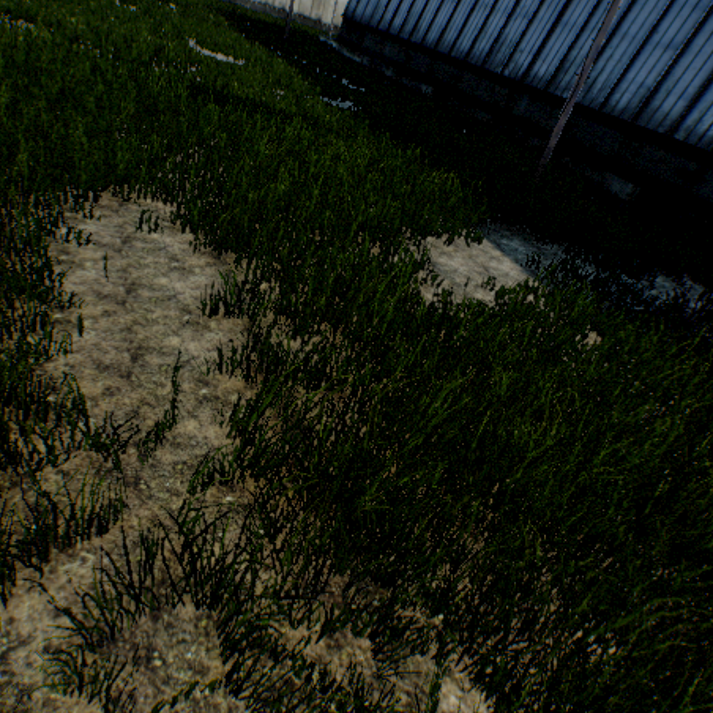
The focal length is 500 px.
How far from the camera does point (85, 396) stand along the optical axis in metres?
3.52

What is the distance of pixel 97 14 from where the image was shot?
50.4 ft

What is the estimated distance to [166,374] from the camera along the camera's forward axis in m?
3.91

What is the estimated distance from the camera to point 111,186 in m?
6.39

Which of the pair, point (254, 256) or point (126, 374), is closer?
point (126, 374)

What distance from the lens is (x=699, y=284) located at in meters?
10.4

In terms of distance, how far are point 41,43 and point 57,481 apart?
11238 millimetres

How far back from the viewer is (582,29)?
57.8 feet

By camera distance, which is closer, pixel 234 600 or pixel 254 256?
pixel 234 600

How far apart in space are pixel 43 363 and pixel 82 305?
819 millimetres

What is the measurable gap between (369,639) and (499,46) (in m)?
24.3

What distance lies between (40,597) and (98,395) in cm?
143

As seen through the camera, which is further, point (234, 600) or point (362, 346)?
point (362, 346)

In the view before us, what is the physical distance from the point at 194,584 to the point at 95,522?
75 cm

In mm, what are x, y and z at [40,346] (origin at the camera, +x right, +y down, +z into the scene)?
(-2194, -82, 3530)

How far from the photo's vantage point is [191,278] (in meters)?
5.14

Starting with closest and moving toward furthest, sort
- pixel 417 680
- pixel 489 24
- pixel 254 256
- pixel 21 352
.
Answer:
pixel 417 680 < pixel 21 352 < pixel 254 256 < pixel 489 24

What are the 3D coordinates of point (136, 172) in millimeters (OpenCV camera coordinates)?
(-2904, -2442, 6583)

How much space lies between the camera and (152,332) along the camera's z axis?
4278 millimetres

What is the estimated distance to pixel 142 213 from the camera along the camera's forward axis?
5404mm

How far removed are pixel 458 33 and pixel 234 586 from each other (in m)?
26.9

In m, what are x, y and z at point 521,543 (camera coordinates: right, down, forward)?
(1.04, 1.16, 3.22)

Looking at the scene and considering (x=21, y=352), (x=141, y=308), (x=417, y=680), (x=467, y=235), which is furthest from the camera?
(x=467, y=235)
